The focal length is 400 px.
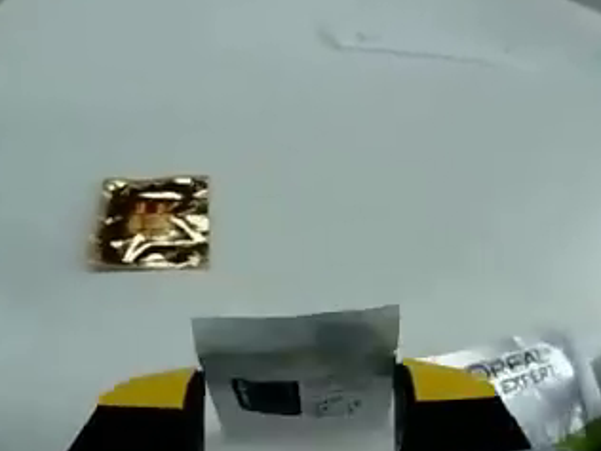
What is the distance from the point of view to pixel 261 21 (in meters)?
0.387

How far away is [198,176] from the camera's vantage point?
0.773 ft

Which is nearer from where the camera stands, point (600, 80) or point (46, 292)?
point (46, 292)

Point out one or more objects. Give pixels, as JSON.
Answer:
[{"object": "clear sachet", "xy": [295, 370]}]

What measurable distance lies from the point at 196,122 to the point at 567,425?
0.296 meters

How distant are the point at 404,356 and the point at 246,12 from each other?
0.387m

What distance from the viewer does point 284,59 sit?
33.6cm

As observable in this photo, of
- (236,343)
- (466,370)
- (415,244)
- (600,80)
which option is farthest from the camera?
(600,80)

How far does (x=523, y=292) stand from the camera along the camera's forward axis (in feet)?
0.694

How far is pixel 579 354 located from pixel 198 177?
25.1 cm

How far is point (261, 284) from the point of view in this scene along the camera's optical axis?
0.196 metres

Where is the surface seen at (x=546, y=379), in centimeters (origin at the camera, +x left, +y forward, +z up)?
(-12.9, 17.2, -8.5)

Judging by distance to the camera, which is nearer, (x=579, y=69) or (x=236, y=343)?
(x=236, y=343)

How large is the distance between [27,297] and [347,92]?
274mm

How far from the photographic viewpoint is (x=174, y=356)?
166 mm

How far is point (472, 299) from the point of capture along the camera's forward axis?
0.205 metres

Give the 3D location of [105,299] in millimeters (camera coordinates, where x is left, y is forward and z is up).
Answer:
(93, 176, -38)

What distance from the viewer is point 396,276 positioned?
209 millimetres
